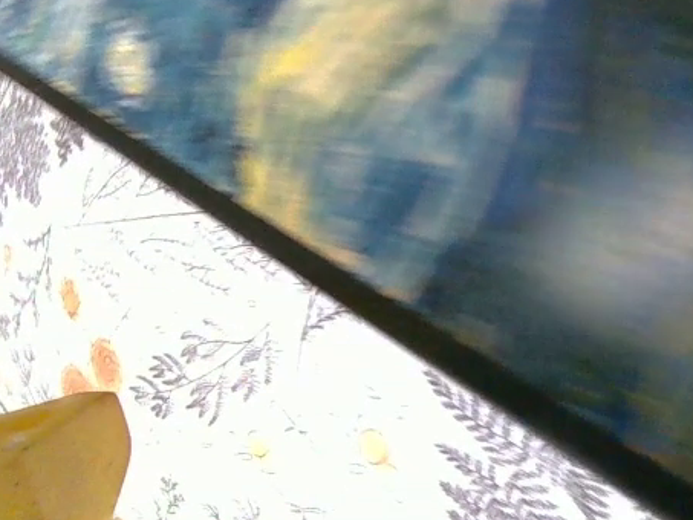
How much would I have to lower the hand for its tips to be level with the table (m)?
0.057
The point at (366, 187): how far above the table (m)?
0.081
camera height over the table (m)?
0.129
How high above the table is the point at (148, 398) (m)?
0.000
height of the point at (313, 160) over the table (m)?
0.082
